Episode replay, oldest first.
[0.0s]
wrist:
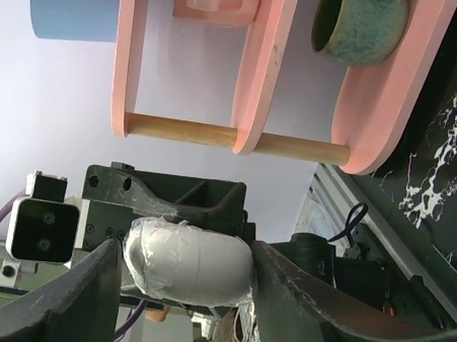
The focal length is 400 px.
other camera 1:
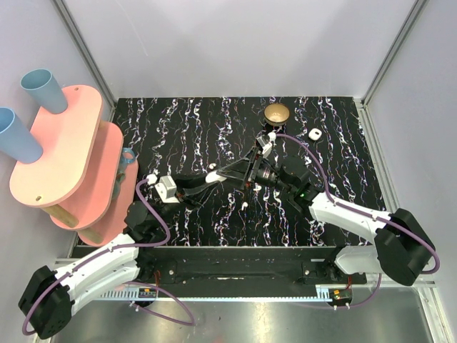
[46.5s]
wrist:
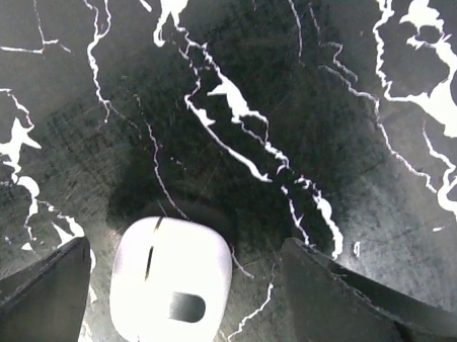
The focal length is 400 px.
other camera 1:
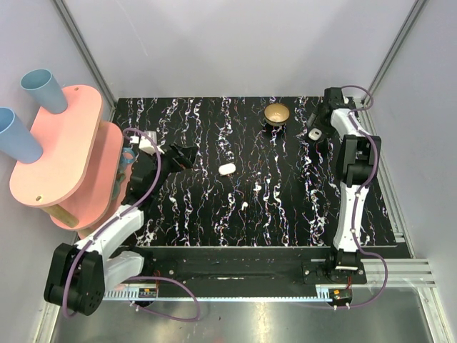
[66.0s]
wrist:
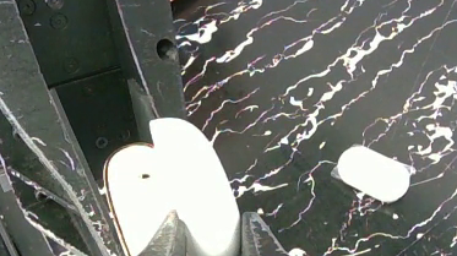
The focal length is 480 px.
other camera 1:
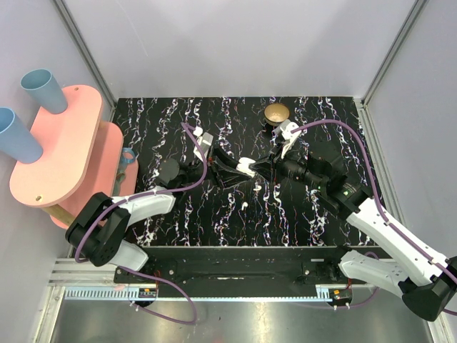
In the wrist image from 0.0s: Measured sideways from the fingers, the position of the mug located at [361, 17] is 203mm right.
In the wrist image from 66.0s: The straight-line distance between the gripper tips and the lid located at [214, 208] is 16mm.
